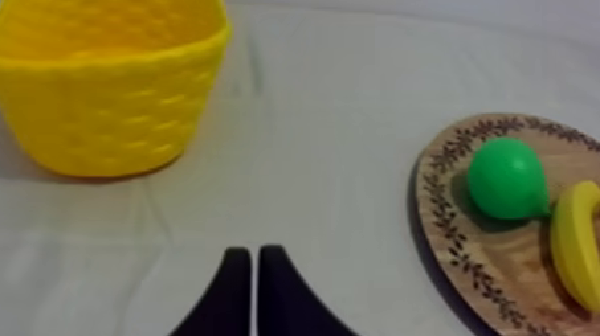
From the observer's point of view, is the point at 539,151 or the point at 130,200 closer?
the point at 130,200

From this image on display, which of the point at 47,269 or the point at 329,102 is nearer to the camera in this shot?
the point at 47,269

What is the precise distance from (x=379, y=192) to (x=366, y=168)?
33mm

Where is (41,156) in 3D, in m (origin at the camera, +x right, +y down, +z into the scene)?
(-0.204, -0.009, 0.370)

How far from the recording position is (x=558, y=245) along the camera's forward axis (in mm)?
376

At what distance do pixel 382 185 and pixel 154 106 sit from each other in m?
0.202

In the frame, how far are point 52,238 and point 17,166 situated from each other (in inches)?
3.82

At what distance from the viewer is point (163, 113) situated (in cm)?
36.5

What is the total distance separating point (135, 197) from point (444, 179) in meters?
0.261

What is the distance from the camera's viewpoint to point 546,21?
2.476ft

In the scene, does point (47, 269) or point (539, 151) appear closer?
point (47, 269)

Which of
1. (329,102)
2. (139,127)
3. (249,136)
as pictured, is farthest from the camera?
(329,102)

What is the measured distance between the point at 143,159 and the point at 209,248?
0.295 feet

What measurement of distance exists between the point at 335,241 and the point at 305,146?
11.6 cm

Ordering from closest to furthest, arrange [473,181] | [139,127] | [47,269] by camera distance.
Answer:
[47,269] < [139,127] < [473,181]

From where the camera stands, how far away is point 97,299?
1.023 feet

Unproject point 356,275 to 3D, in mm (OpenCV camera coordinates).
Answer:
(41, 76, 359)

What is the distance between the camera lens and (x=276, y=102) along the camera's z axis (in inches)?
20.39

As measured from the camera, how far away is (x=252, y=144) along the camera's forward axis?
18.08 inches

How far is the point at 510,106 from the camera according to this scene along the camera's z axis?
0.574m

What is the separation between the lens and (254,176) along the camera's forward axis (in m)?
0.428

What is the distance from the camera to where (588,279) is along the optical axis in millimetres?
339

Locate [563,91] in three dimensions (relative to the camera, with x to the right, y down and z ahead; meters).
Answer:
(0.361, -0.103, 0.627)
